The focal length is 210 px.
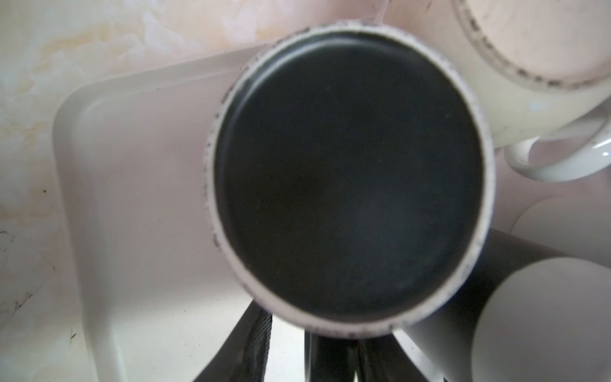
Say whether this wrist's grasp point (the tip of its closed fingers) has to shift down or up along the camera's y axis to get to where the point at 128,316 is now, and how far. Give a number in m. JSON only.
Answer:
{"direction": "down", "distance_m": 0.036}

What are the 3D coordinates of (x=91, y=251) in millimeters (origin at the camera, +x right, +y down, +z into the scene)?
(-150, 45, 147)

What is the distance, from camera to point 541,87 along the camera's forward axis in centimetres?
6.3

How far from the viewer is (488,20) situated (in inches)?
2.47

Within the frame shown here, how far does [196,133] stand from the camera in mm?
151

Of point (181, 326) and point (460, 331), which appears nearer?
point (460, 331)

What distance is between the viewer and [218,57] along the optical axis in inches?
5.89

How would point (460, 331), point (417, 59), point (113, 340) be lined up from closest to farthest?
point (417, 59), point (460, 331), point (113, 340)

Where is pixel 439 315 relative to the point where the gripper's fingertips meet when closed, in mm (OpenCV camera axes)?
(65, 11, 11)

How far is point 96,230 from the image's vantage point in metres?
0.15

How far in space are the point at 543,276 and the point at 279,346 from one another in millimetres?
150

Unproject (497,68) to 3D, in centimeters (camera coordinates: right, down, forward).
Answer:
(5.5, -3.1, 6.3)

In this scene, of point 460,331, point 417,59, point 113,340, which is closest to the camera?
point 417,59

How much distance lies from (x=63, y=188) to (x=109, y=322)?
93mm

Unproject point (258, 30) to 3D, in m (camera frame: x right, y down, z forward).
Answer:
(-0.037, -0.104, 0.157)

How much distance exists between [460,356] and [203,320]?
151 millimetres

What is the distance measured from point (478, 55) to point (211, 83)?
0.500 ft

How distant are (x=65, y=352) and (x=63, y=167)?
0.392ft

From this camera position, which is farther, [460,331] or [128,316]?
[128,316]

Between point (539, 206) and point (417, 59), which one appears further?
point (539, 206)

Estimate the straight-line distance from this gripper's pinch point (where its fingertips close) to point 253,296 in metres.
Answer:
0.05

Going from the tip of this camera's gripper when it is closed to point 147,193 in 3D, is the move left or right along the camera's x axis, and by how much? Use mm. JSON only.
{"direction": "left", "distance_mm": 112}

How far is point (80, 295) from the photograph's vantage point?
147mm

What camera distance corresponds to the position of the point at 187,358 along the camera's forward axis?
148 millimetres

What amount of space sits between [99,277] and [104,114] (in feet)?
0.34

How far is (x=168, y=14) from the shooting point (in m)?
0.15

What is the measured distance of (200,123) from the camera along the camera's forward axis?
0.496 feet
